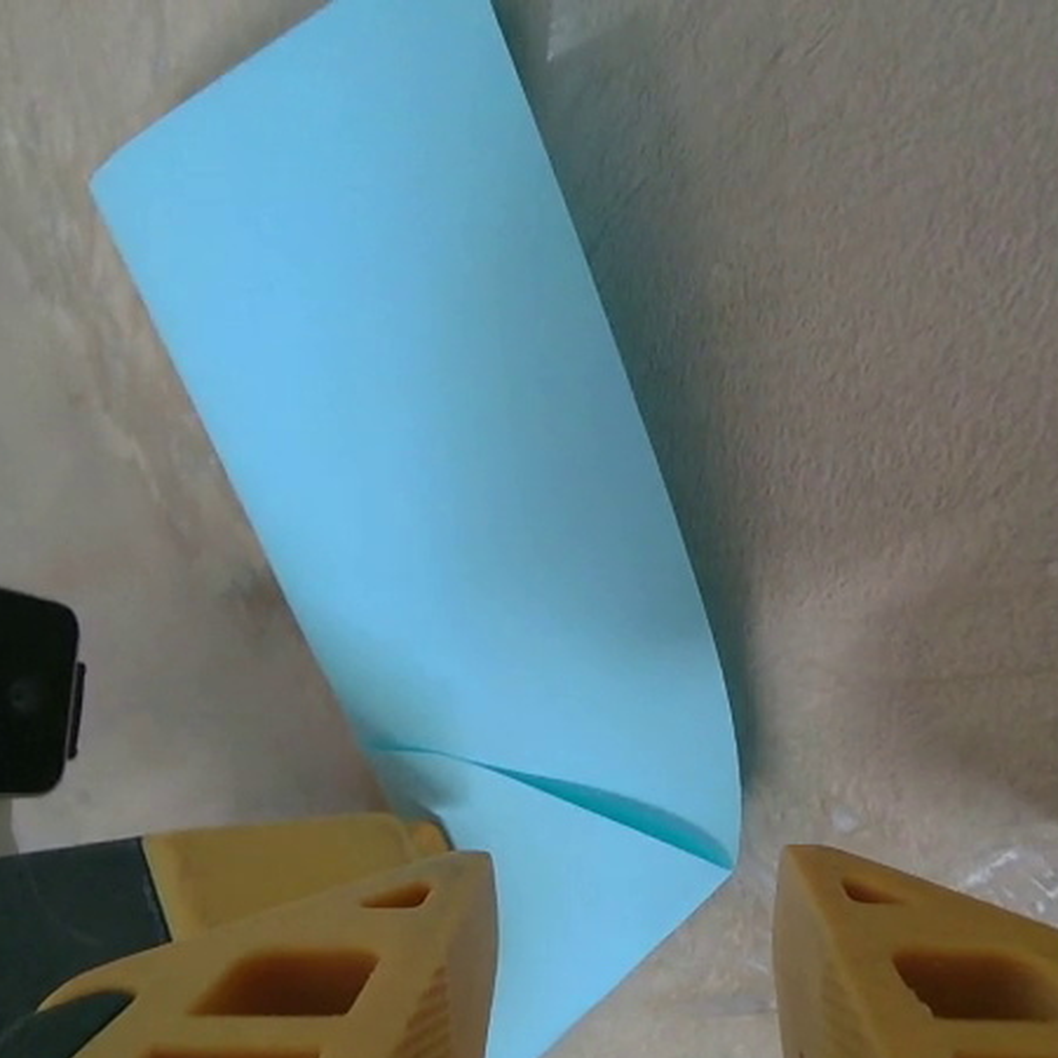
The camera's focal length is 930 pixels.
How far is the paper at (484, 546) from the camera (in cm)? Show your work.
Actual span ≈ 13.8 cm
Endpoints: (269, 48), (656, 941)
Span in the image = √((656 − 269)² + (941 − 48)²) = 973 px
Depth = focal length × actual span / span in the image = 930 × 13.8 / 973 = 13.2 cm
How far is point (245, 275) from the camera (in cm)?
14.1
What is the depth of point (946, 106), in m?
0.076
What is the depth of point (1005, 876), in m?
0.099
